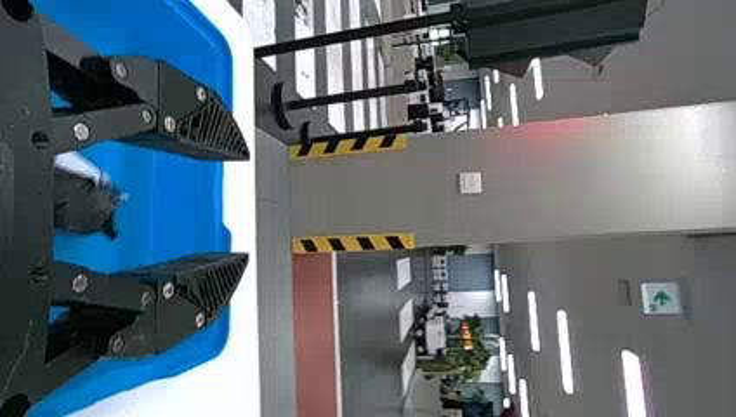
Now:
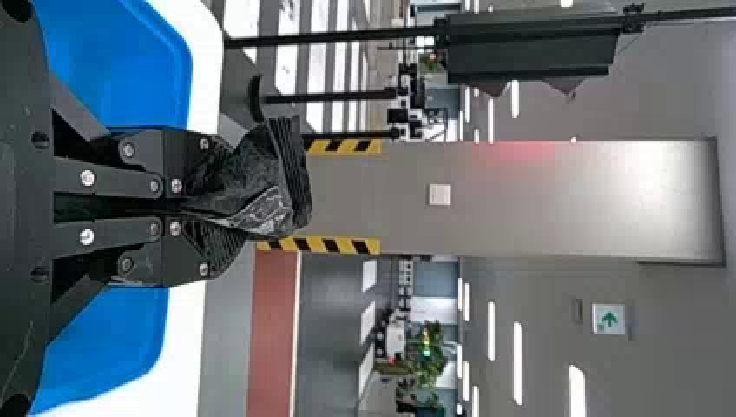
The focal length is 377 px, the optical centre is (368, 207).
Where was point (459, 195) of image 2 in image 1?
[488, 181]
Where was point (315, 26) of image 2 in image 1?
[329, 28]
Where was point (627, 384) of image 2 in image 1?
[688, 366]
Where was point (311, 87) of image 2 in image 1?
[331, 89]
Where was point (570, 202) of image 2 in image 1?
[608, 178]
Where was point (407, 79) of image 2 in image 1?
[424, 73]
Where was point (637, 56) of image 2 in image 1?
[668, 19]
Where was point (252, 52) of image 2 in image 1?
[272, 60]
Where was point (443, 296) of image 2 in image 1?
[480, 289]
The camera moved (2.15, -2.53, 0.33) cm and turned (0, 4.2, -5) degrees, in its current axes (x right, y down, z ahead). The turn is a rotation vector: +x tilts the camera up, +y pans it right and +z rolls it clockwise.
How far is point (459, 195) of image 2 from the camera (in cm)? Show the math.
Same point in image 1: (488, 181)
Lens distortion: small
Without the rotation = (488, 181) rotated by (0, -4.2, 5) degrees = (460, 191)
Shift in y = 191 - 195 = -4 px, too small to triangulate
Depth ≈ 225.8 cm
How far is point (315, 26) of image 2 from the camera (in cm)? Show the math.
Same point in image 1: (329, 28)
Lens distortion: small
Without the rotation = (329, 28) rotated by (0, -4.2, 5) degrees = (317, 22)
Shift in y = 22 - 26 = -4 px, too small to triangulate
Depth ≈ 359.0 cm
